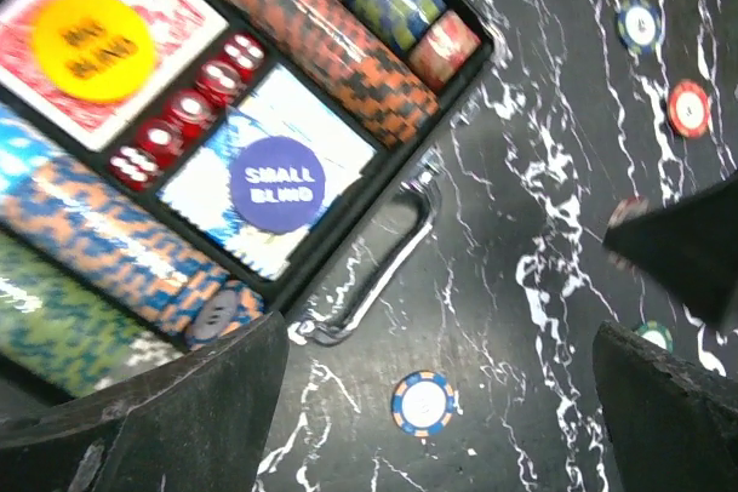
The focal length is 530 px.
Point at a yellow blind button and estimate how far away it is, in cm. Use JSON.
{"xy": [95, 51], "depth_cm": 23.2}
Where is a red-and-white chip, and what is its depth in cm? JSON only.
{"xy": [686, 101], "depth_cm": 39.5}
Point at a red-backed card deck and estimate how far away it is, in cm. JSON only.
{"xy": [187, 24], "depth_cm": 25.3}
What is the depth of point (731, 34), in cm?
41.9
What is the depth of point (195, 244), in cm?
25.5
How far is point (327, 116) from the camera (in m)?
0.28
